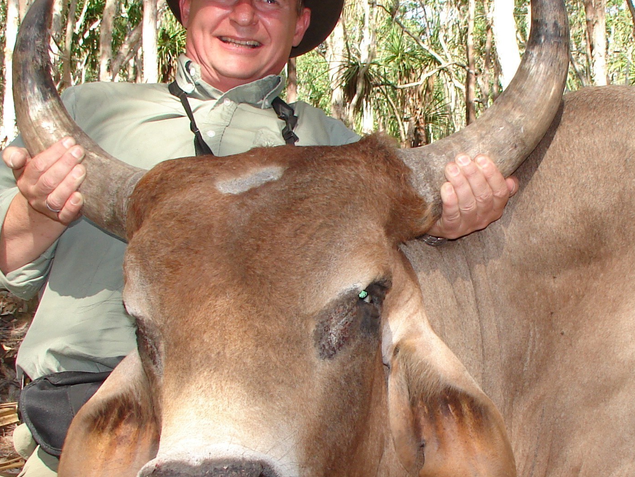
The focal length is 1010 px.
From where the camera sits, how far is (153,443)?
3354 mm

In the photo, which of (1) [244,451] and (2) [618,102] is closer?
(1) [244,451]

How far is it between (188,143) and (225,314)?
1674mm

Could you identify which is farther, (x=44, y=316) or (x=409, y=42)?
(x=409, y=42)

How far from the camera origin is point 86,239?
4110 mm

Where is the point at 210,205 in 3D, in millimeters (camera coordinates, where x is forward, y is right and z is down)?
(3082, -313, -95)

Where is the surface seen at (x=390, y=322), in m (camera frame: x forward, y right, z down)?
(3.23, 0.23, 0.27)

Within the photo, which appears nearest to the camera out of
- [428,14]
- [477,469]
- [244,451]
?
[244,451]

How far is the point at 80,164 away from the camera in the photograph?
11.6 ft

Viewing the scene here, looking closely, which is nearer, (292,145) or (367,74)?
(292,145)

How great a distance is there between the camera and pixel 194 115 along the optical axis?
178 inches

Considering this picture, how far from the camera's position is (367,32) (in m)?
31.6

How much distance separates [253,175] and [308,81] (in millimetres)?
40496

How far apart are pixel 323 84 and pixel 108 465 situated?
140 feet

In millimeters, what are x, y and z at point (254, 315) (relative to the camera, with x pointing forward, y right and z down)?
(2818, -171, 213)

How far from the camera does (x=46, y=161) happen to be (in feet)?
11.5

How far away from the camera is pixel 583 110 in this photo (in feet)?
12.4

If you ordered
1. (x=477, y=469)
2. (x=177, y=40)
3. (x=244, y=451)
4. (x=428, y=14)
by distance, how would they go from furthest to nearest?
(x=428, y=14) > (x=177, y=40) > (x=477, y=469) > (x=244, y=451)

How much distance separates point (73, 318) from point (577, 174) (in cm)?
199

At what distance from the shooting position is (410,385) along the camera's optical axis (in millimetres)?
3220

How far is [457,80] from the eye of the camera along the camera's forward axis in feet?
113

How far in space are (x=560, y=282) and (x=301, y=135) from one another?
158 centimetres

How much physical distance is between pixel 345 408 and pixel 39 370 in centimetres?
153
